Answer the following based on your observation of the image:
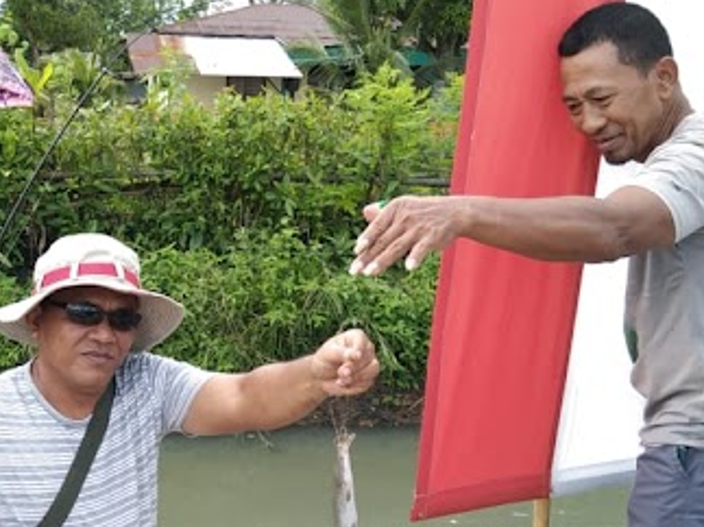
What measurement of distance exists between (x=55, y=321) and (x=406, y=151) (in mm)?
6373

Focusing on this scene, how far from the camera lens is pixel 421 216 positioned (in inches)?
73.5

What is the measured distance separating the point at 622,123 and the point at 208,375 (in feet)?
3.70

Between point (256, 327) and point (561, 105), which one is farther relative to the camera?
point (256, 327)

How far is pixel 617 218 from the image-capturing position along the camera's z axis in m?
2.00

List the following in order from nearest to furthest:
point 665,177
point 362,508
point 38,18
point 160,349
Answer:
point 665,177 → point 362,508 → point 160,349 → point 38,18

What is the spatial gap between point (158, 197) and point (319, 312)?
1.63 metres

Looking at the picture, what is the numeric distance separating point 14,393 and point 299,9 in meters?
28.4

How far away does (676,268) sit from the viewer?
2253mm

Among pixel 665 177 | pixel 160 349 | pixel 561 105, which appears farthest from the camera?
pixel 160 349

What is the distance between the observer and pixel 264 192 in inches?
315

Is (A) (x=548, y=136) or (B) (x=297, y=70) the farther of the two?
(B) (x=297, y=70)

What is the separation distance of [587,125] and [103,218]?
5.82 metres

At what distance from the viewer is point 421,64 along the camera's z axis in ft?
76.1

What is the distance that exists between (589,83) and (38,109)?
6189mm

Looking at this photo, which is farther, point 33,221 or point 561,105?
point 33,221

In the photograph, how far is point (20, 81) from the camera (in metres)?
2.74

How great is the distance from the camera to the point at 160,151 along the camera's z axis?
7.85 meters

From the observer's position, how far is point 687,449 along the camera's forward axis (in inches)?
90.7

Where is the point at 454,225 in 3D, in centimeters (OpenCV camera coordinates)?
(18, -7, 189)

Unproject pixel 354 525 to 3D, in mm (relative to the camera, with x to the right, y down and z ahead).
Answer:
(5, 651, 2526)

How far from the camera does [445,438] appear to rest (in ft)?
8.57

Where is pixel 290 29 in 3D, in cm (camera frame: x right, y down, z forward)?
(-163, -609, 2723)
